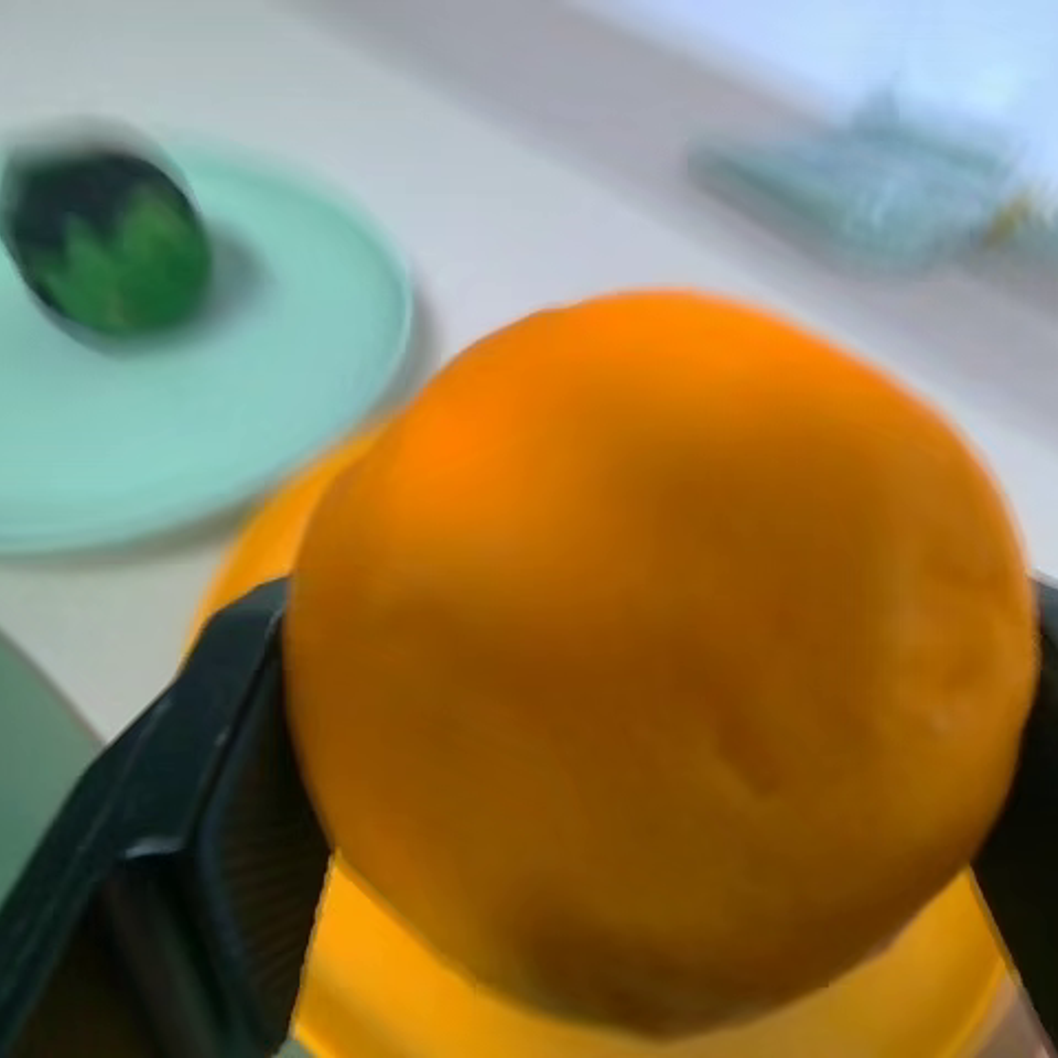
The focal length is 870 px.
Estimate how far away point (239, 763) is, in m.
0.062
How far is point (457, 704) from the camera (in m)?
0.061
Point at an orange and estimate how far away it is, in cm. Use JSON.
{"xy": [655, 649], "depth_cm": 6.0}
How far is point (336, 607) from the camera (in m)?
0.067
